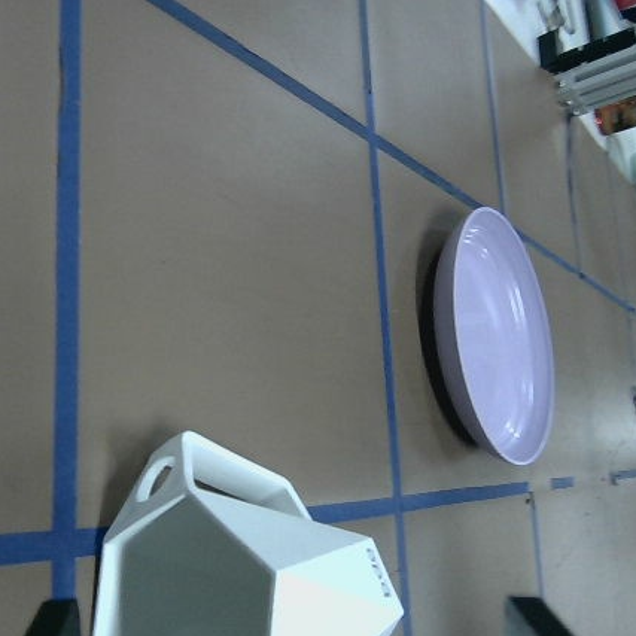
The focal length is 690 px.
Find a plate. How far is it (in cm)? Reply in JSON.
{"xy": [493, 334], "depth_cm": 56.2}
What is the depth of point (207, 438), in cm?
30.1
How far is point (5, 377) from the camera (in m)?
0.231
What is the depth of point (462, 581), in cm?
47.1
